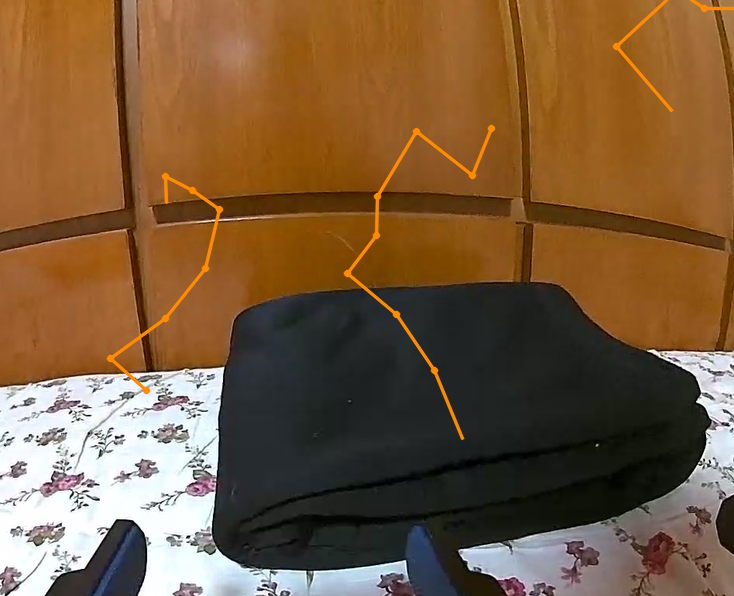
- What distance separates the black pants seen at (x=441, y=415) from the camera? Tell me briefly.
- Roughly 8.6 in from the viewpoint.
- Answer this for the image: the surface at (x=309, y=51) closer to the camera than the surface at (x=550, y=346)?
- No.
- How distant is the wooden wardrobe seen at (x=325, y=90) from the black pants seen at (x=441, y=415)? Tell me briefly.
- Somewhere around 13.1 in.
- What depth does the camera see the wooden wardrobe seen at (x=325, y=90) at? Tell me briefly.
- That's 16.7 in.
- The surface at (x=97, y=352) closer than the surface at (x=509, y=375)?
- No.
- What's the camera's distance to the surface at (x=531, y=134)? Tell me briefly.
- Close to 18.3 in.
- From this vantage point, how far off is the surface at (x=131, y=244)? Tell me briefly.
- About 16.6 in.
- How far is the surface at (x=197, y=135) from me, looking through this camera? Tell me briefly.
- 16.2 in from the camera.
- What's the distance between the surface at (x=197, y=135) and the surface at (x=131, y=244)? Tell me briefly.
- It's about 4.9 in.
